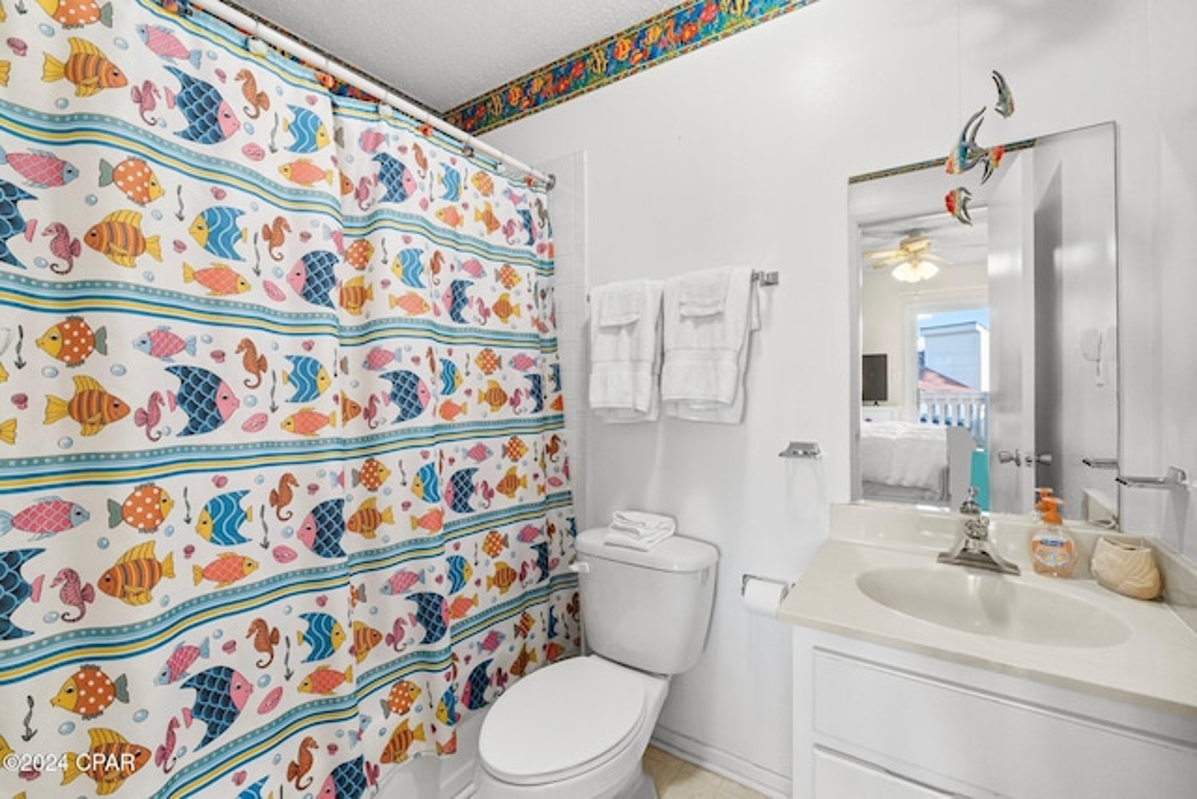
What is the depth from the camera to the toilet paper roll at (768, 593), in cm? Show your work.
Edges: (743, 581), (788, 591)
Physical size across the view ≈ 13.0 cm
Size in pixels = √((788 − 743)² + (591 − 581)²) = 46 px
Focal length ≈ 500 px
Distance = focal length × physical size / size in pixels = 500 × 13.0 / 46 = 141.3 cm
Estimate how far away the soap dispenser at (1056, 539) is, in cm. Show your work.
Edges: (1054, 494), (1053, 577)
Physical size across the view ≈ 18.6 cm
Size in pixels = √((1054 − 1053)² + (577 − 494)²) = 83 px
Distance = focal length × physical size / size in pixels = 500 × 18.6 / 83 = 112.0 cm
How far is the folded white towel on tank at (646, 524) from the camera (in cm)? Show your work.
Edges: (610, 521), (676, 530)
Physical size across the view ≈ 21.0 cm
Size in pixels = √((676 − 610)² + (530 − 521)²) = 67 px
Distance = focal length × physical size / size in pixels = 500 × 21.0 / 67 = 156.7 cm
